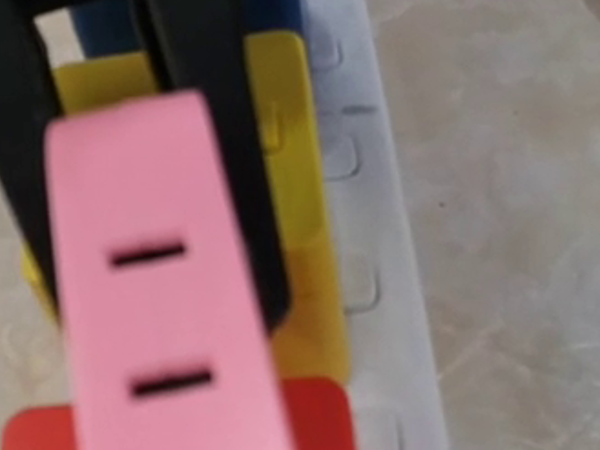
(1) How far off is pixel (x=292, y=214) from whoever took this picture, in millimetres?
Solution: 170 mm
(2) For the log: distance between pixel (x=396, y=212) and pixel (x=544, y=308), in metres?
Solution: 0.054 m
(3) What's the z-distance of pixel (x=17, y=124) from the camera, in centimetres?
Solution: 10.7 cm
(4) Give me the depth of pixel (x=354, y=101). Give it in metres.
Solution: 0.264 m
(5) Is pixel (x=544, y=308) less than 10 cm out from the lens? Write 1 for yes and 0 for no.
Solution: 0
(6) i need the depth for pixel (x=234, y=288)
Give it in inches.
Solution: 3.2 in
